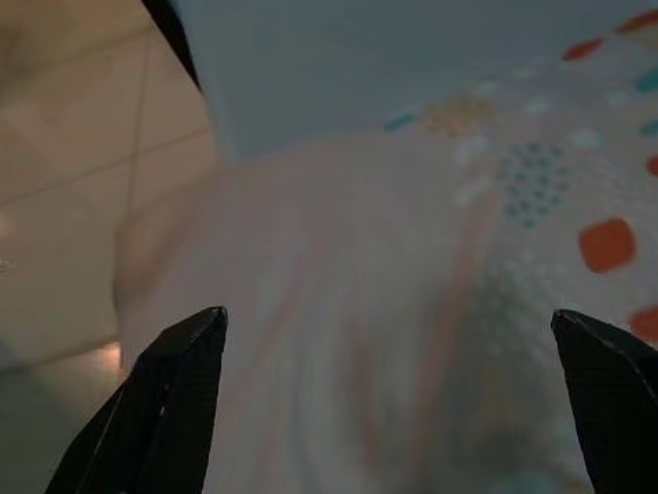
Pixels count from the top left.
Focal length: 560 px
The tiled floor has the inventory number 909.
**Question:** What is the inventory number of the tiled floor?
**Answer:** The inventory number of the tiled floor is 909.

**Question:** Camera distance of the surface at (186, 224)? Reply in plain English.
**Answer:** Close to 419 millimeters.

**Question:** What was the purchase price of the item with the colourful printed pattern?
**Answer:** The price of the patterned item cannot be determined from the photo.

**Question:** Would you say the surface at (85, 447) or the surface at (469, 296) is farther from the camera? Reply in plain English.
**Answer:** It's the surface at (469, 296).

**Question:** The spot at (386, 343) or the surface at (462, 476), which one's closer? Reply in plain English.
**Answer:** That's the surface at (462, 476).

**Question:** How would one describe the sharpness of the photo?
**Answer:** The photo is blurry, with much of the scene lacking sharp detail.

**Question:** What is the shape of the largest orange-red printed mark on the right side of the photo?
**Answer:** It is roughly a square with rounded corners.

